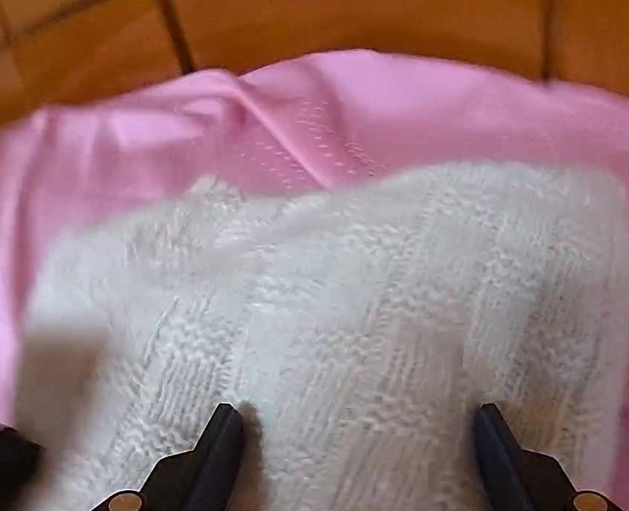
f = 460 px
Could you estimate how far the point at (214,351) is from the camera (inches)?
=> 5.9
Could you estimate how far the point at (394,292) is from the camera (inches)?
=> 5.7
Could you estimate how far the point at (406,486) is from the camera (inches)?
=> 4.0
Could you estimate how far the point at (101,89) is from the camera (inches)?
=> 23.3
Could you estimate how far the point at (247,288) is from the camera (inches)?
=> 6.5
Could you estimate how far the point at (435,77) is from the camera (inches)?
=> 13.3
